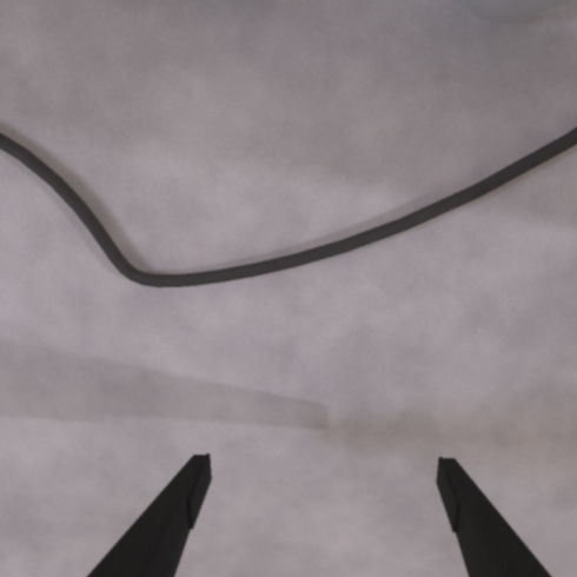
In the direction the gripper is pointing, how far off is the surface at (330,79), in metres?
0.026 m
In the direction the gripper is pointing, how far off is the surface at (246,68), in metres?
0.026 m
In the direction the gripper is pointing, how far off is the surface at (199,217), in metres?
0.028 m
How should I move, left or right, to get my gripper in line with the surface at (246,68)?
left
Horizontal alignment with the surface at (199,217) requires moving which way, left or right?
left
